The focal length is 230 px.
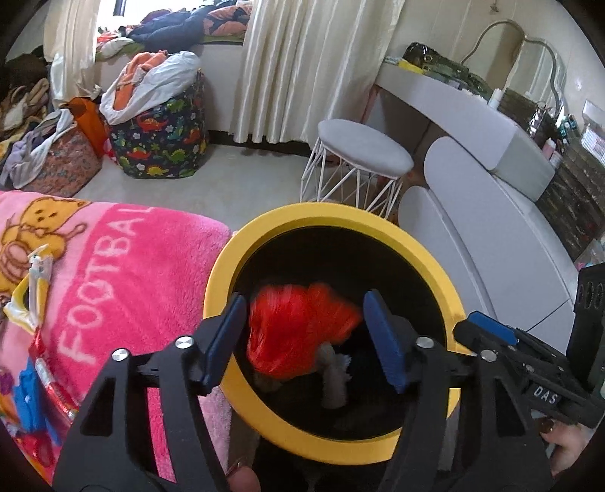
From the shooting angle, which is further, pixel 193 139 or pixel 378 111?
pixel 378 111

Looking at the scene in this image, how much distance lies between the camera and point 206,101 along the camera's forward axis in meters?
1.075

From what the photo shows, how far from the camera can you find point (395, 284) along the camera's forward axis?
294 mm

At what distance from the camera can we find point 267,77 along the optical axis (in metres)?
0.895

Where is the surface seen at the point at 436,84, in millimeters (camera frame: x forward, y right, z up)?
(553, 449, 525)

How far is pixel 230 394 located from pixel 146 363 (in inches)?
3.04

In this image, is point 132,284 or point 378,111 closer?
point 132,284

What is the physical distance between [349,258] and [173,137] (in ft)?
3.136

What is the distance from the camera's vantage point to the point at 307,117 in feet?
3.736

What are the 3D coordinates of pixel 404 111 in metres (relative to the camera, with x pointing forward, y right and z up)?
(1.095, 0.584, 0.746)

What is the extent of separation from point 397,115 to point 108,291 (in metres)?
1.432

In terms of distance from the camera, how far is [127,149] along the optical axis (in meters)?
0.789

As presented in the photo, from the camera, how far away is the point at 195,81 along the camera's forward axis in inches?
30.38

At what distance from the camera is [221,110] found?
1117 mm

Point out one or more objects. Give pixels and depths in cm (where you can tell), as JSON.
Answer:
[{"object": "red plastic bag", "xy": [298, 333]}, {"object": "pink blanket", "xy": [125, 273], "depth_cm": 18.0}, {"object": "dinosaur-print laundry bag", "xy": [159, 151], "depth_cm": 84.8}, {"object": "white wire stool", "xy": [362, 155]}]

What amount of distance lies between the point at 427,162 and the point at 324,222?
22.40 inches

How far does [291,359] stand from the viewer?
0.135 meters
